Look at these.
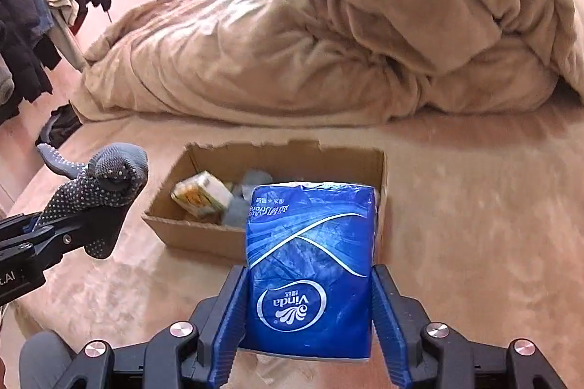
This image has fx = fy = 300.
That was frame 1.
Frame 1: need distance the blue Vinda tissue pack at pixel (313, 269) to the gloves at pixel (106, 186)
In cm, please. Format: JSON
{"value_cm": 10.7}
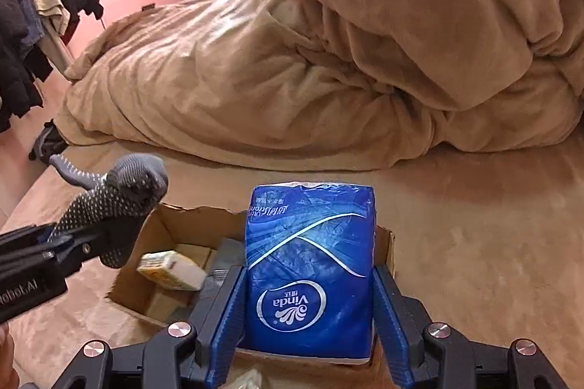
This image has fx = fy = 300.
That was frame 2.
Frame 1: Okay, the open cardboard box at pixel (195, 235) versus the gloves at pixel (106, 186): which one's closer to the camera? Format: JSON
{"value": "gloves"}
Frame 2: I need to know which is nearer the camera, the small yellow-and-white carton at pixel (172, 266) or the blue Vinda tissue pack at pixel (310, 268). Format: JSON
{"value": "blue Vinda tissue pack"}
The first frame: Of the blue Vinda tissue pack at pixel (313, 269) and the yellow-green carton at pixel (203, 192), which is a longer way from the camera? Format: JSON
{"value": "yellow-green carton"}
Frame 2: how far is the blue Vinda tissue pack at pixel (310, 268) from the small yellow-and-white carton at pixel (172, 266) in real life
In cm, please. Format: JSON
{"value_cm": 19.2}
